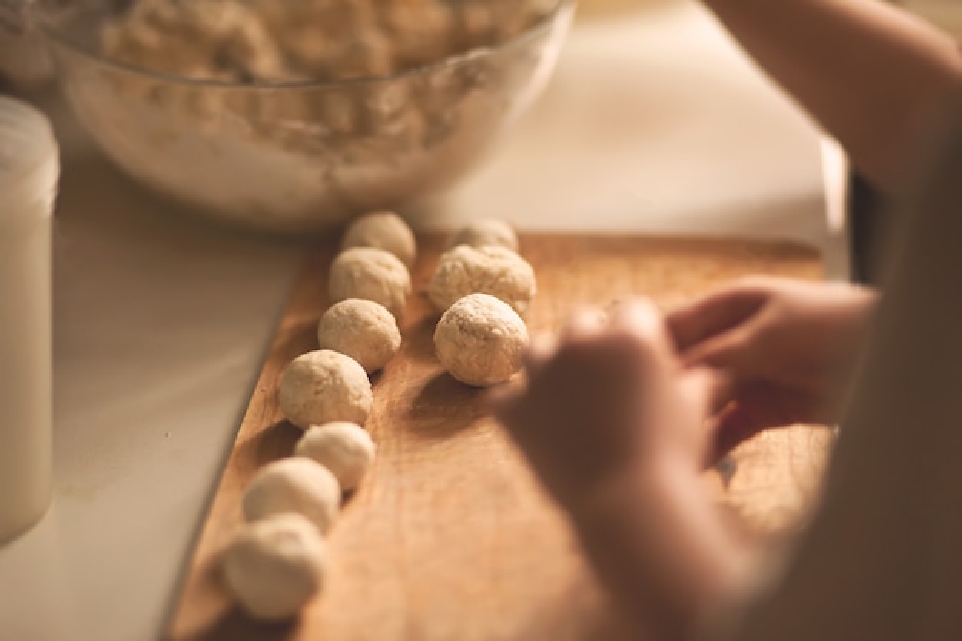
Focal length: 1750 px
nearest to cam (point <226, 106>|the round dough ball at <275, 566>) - the round dough ball at <275, 566>
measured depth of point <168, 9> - 78.6 centimeters
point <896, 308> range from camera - 43.3 centimeters
